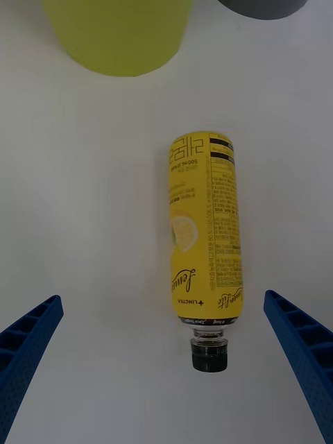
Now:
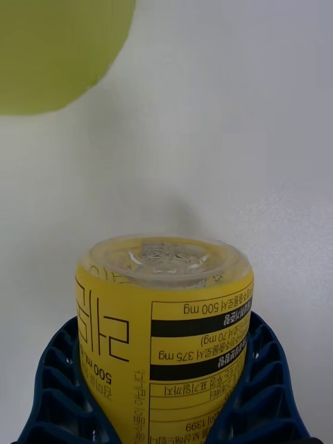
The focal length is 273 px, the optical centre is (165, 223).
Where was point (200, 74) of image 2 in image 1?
[215, 72]
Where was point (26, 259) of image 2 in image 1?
[100, 154]
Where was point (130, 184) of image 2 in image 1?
[174, 119]
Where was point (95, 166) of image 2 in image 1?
[153, 106]
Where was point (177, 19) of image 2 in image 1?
[202, 46]
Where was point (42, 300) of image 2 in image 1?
[109, 181]
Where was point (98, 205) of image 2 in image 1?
[153, 127]
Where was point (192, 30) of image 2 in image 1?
[210, 52]
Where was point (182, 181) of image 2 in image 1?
[205, 120]
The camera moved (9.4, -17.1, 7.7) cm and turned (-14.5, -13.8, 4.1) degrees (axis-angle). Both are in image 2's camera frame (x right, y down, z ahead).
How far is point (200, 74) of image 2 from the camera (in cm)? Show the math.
In image 1: (215, 72)
Lens distortion: small
Corrected for the turn = (215, 72) rotated by (14.5, 13.8, -4.1) degrees = (290, -63)
Parallax in y = -63 - 74 = -137 px
Pixels from centre = -63 - 223 = -286 px
Depth = (focal length * move down - pixels from centre * move ahead) / parallax = (273 * (-17.1) - (-286) * 7.7) / (-137) = (-4668.3 - (-2202.2)) / (-137) = -2466.1 / (-137) = 18.0 cm
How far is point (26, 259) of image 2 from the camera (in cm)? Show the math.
In image 1: (100, 154)
Lens distortion: small
Corrected for the turn = (100, 154) rotated by (14.5, 13.8, -4.1) degrees = (157, 80)
Parallax in y = 80 - 259 = -179 px
Pixels from centre = 80 - 223 = -143 px
Depth = (focal length * move down - pixels from centre * move ahead) / parallax = (273 * (-17.1) - (-143) * 7.7) / (-179) = (-4668.3 - (-1101.1)) / (-179) = -3567.2 / (-179) = 19.9 cm
